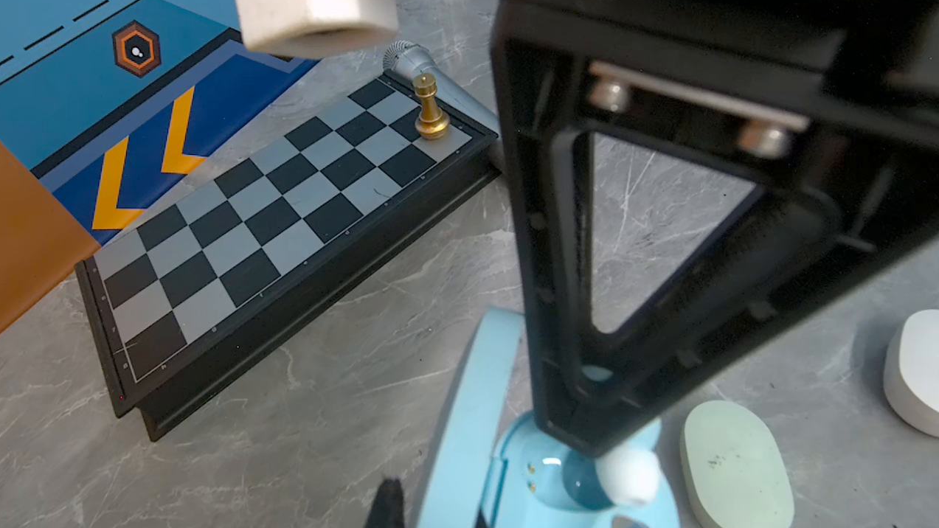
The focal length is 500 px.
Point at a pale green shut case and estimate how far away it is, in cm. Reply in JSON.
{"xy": [735, 477], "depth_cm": 22.5}
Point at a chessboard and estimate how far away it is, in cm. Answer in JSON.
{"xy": [272, 242], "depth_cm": 36.9}
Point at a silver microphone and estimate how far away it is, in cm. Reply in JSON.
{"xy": [409, 60], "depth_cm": 48.5}
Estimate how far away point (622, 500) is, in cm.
10.4
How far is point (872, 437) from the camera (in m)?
0.25
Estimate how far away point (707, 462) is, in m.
0.23
